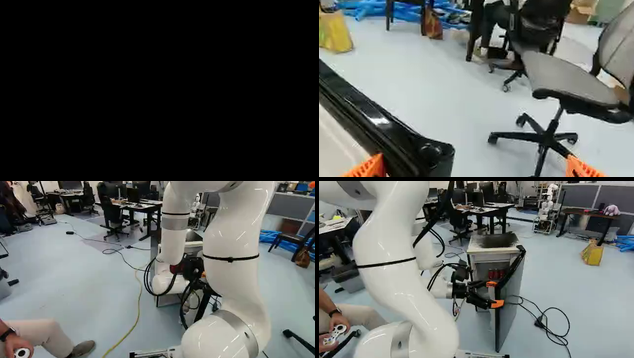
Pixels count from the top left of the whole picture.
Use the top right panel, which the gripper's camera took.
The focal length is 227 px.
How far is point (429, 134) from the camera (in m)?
1.41
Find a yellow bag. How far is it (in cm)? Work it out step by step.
Position in the image: (329, 31)
Edge pixels: (328, 50), (330, 12)
Size in the image = sqrt((330 - 328)^2 + (50 - 12)^2) = 38 px
Physical size ≈ 32.8 cm
Distance = focal length * physical size / size in the image = 227 * 32.8 / 38 = 195.9 cm
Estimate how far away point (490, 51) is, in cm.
256.6
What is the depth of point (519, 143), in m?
1.51
